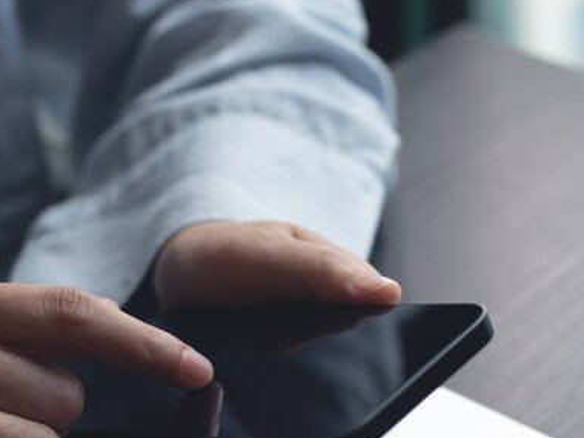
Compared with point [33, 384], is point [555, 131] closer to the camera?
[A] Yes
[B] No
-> B
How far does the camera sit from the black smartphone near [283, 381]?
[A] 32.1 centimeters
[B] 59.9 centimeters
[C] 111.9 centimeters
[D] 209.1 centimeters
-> B
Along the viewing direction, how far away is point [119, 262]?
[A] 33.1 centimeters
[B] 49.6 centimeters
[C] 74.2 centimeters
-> C
